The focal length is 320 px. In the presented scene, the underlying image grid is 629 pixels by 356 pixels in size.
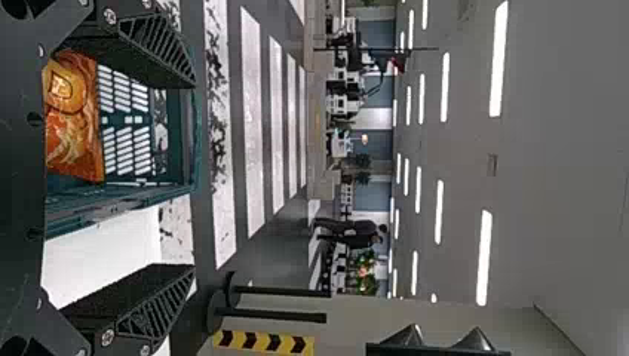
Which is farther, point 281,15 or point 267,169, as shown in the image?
point 281,15

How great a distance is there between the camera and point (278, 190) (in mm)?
4337

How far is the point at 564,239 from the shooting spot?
2.46 m

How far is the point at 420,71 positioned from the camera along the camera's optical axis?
8445 millimetres

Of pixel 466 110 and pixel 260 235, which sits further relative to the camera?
pixel 466 110

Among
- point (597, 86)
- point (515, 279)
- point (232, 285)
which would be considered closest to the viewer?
point (597, 86)

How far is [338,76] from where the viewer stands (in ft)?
28.73

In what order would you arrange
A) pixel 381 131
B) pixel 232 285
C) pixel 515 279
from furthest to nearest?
1. pixel 381 131
2. pixel 515 279
3. pixel 232 285

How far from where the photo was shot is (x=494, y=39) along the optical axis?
377.9cm

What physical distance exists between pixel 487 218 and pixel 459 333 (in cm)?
186.4

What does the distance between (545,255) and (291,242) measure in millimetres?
3456

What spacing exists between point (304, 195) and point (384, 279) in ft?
25.20

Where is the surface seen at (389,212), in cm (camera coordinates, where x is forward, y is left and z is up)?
(1353.3, -313.7, -153.1)

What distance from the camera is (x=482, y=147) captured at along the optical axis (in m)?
4.14

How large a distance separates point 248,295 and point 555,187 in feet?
9.37

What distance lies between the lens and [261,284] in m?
3.72

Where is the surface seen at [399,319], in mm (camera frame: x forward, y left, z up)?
(2708, -719, -1213)

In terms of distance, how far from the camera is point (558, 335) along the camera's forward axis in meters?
2.43

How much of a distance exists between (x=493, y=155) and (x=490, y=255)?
47.56 inches

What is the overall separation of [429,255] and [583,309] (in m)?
4.84

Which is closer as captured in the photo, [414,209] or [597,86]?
[597,86]

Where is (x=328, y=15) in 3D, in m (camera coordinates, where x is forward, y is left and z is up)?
(8.490, -0.367, 4.271)

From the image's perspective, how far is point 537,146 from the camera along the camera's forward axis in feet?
9.38
